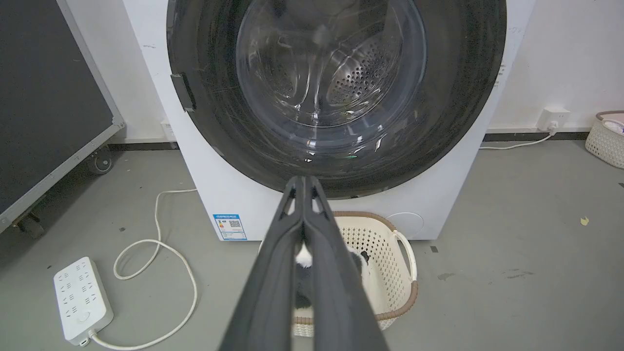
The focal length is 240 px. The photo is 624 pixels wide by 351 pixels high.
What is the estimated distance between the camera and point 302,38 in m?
0.390

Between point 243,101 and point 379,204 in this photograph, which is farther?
point 379,204

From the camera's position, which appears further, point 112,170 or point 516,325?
point 112,170

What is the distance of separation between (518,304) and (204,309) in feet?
2.436

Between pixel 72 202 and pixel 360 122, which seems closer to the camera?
pixel 360 122

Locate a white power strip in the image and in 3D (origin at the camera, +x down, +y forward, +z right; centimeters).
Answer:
(80, 300), at (32.5, 56.3, -57.7)

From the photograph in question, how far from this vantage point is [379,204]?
0.566 m

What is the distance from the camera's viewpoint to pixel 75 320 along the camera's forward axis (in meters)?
0.523

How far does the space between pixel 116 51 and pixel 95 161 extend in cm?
47.4

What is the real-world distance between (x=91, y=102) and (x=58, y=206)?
17.12 inches

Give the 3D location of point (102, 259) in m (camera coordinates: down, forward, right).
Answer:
(0.268, 0.690, -0.629)

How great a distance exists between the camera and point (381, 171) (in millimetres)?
449

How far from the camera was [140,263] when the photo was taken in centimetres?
67.1

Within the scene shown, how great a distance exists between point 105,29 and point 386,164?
112.1 cm

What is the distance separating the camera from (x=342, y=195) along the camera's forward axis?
48.3cm

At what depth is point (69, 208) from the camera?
2.889ft

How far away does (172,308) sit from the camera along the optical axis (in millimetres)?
567

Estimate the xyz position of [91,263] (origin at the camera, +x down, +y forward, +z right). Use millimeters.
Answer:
(266, 649, -625)
